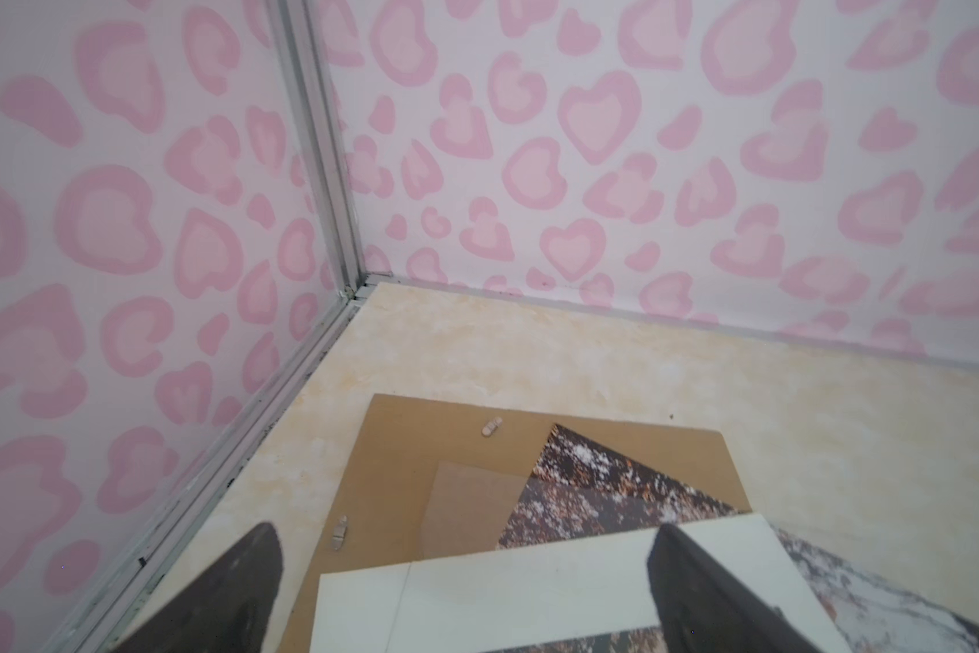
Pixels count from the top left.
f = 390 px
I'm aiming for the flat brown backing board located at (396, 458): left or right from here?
left
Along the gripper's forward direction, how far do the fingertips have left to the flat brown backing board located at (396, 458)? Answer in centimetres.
17.8
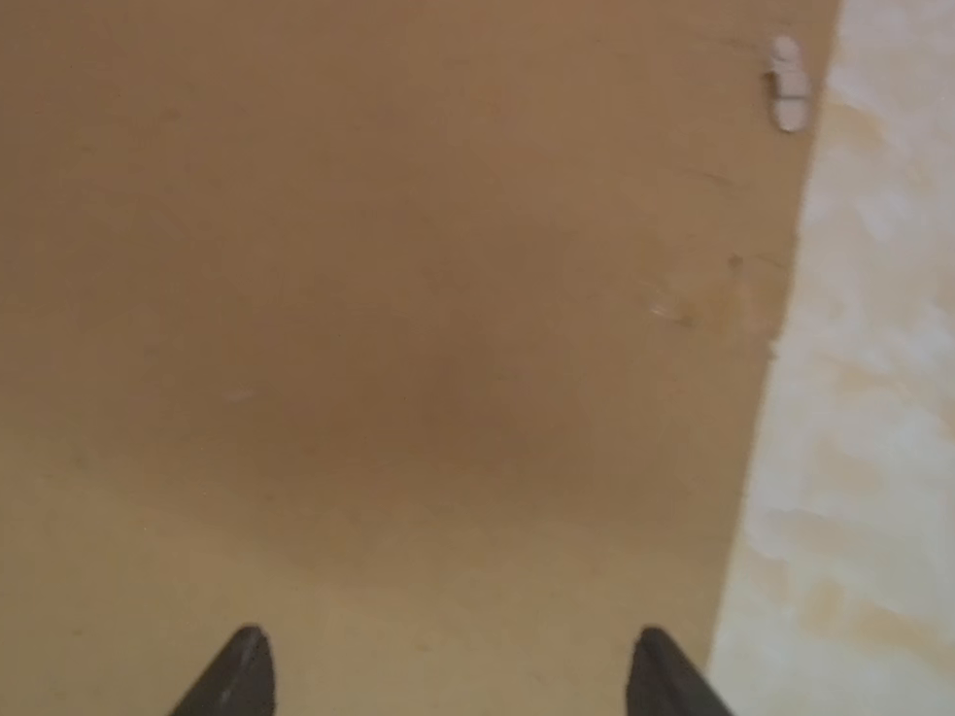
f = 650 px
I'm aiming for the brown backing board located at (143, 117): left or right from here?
left
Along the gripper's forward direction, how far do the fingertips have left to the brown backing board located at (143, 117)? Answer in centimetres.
9.9
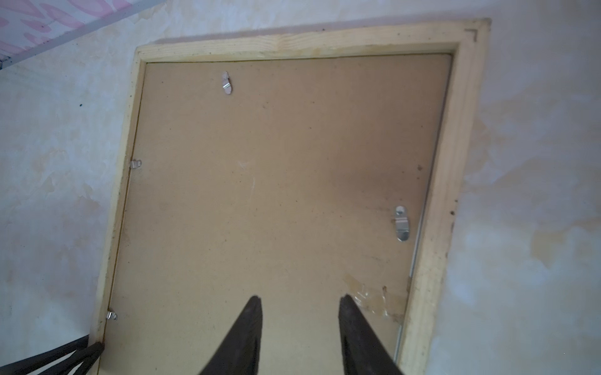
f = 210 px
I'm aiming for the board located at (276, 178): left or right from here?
left
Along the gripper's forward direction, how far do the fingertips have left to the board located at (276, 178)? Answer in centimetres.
11.3
